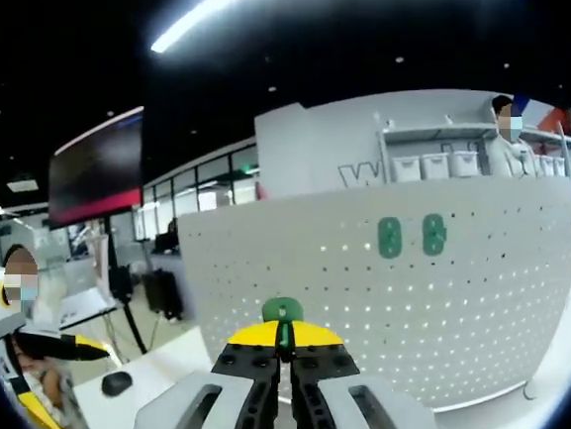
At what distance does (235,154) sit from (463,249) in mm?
4290

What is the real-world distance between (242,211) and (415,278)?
23.4cm

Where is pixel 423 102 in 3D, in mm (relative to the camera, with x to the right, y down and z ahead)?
(1814, -1511, 2051)

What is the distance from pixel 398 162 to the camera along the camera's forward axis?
1780 mm

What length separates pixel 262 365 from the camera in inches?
2.43

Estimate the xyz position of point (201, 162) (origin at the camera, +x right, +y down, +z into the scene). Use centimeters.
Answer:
(-194.1, -120.8, 449.8)

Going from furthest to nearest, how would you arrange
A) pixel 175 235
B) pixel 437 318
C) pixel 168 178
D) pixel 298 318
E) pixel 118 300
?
pixel 168 178 > pixel 175 235 > pixel 118 300 > pixel 437 318 > pixel 298 318

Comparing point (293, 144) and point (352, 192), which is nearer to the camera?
point (352, 192)

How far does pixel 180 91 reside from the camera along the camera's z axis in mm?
2106

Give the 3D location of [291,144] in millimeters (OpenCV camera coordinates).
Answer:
(82, -973, 2794)

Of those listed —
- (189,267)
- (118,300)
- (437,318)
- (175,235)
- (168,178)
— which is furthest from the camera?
(168,178)

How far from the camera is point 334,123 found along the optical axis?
266.1cm

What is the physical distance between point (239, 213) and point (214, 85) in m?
2.630

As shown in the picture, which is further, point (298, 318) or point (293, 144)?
point (293, 144)

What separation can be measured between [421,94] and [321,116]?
149.7 centimetres

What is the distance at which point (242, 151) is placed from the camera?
3.986m

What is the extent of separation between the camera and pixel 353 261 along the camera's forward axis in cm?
22.4

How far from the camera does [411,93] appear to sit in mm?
2109

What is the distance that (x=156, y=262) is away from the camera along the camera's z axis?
96.21 inches

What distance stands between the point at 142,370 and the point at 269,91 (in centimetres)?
296.4

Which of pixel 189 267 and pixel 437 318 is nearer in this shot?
pixel 437 318

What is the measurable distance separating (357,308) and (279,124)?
9.807 feet

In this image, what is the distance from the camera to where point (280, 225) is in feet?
0.855
